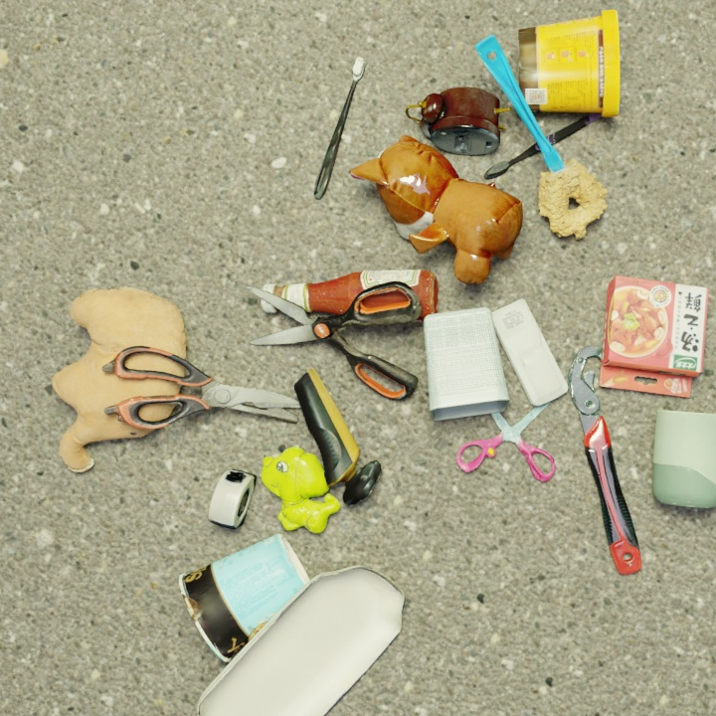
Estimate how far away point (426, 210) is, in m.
0.993
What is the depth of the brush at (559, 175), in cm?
104.9
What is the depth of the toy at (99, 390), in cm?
105.1
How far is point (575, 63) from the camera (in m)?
1.009
